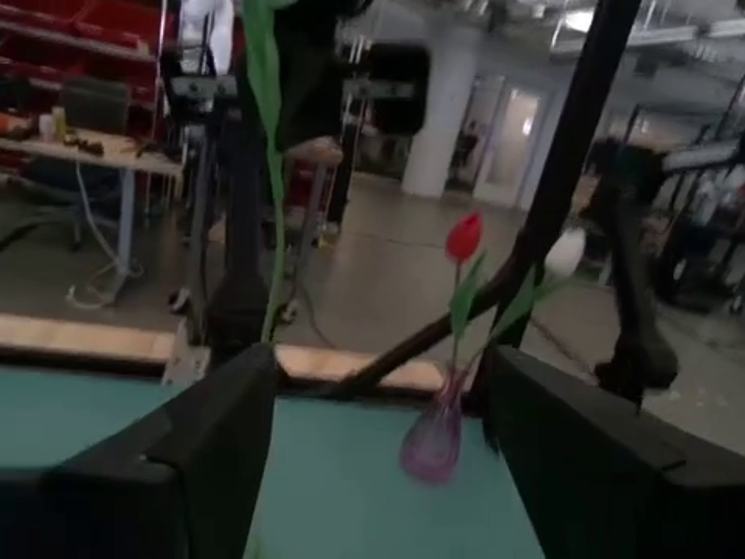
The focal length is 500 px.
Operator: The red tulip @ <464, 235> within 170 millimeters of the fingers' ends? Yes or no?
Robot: No.
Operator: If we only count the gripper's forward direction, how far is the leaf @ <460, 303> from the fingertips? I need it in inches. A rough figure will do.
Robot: I'd say 16 inches.
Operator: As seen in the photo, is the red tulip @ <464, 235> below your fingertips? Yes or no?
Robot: No.
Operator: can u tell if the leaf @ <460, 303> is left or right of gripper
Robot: Should be right.
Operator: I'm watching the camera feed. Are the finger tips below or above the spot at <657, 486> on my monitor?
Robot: The finger tips appear above the spot at <657, 486> in the 2D image.
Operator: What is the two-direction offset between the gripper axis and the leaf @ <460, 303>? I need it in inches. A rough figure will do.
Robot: The gripper should go 5 inches to the right and 6 inches down.
